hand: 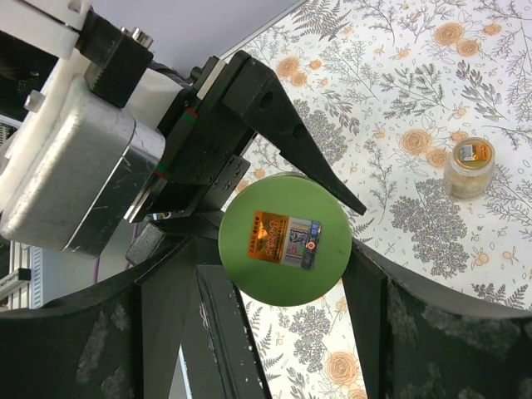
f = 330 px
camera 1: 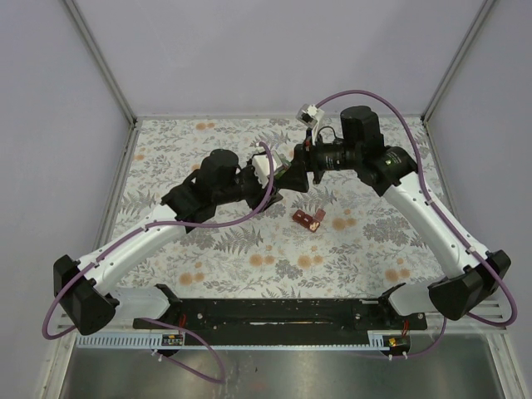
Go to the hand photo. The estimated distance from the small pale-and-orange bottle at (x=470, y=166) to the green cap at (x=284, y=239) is 30.4cm.
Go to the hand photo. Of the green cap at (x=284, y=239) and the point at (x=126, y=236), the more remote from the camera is the point at (x=126, y=236).
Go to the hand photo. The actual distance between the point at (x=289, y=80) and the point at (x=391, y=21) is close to 19.6cm.
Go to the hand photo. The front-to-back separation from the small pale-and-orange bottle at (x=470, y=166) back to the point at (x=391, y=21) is 20.2cm.
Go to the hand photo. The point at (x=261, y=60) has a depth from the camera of 64.3cm.
